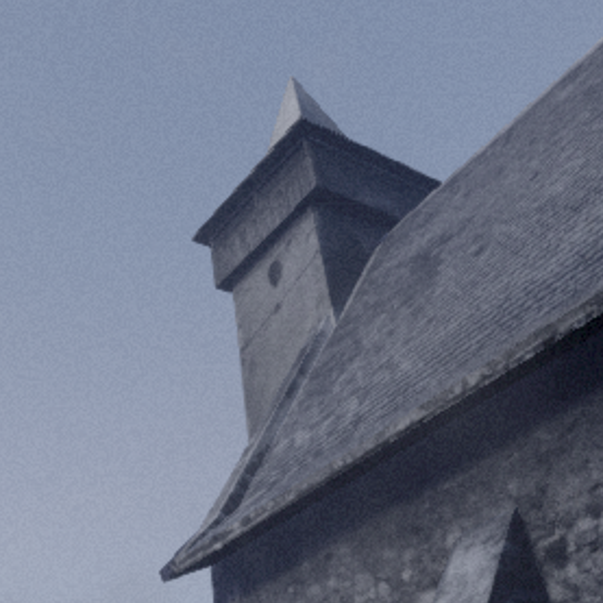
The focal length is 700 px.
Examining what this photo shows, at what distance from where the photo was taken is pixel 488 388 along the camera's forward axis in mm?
5875

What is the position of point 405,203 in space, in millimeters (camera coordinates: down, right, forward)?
(-2265, 2362, 15445)

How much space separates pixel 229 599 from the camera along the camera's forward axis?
8975 mm

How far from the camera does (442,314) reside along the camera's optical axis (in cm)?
817

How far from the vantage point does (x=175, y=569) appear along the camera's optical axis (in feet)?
28.8

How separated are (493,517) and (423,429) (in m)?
0.91

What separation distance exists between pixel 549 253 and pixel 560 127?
354 centimetres

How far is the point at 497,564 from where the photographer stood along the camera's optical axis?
5.42 m

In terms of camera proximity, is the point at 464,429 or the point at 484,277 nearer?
the point at 464,429

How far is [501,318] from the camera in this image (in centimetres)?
671

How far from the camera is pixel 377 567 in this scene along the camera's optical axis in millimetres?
7056

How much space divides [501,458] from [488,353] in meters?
0.88

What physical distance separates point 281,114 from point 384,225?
5.43 meters

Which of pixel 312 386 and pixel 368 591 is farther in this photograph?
pixel 312 386

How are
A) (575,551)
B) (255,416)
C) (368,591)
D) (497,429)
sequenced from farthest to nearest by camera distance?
(255,416)
(368,591)
(497,429)
(575,551)

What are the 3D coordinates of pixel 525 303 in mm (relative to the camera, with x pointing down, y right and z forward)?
(-9, 2104, 6488)

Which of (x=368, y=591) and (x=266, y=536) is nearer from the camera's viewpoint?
(x=368, y=591)

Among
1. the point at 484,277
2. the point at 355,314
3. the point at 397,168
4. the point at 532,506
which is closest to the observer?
the point at 532,506

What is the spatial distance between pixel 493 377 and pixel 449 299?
9.27ft

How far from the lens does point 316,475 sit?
23.1 feet

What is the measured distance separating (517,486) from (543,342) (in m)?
1.36

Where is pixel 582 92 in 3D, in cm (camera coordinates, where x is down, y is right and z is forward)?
(-309, 412, 976)

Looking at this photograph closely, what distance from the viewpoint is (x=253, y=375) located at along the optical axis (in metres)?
14.3
